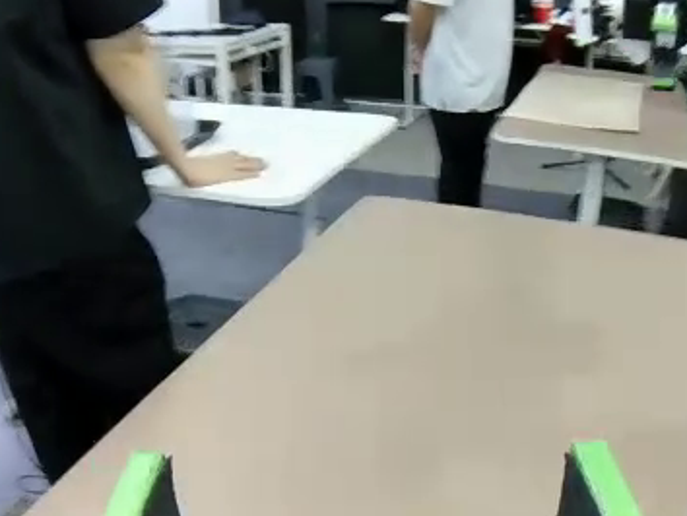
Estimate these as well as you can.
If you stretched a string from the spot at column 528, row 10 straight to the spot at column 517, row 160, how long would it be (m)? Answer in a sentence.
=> Between the spot at column 528, row 10 and the spot at column 517, row 160, the distance is 0.970 m.
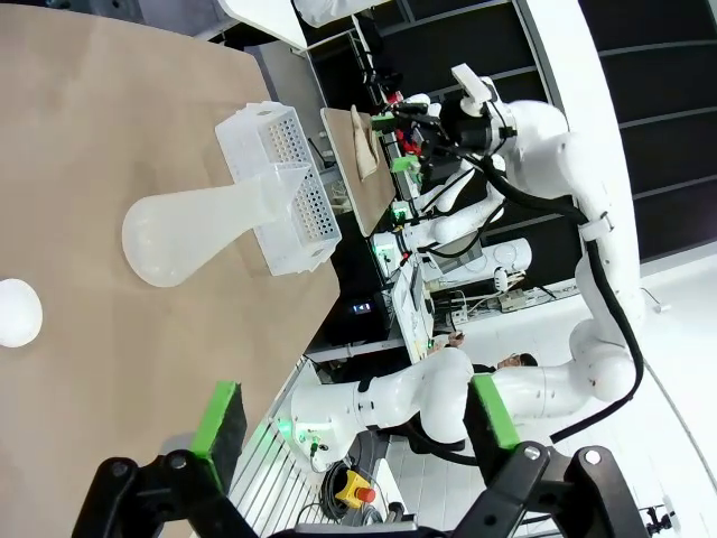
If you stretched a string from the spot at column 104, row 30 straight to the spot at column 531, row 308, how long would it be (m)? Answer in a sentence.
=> Between the spot at column 104, row 30 and the spot at column 531, row 308, the distance is 4.679 m.
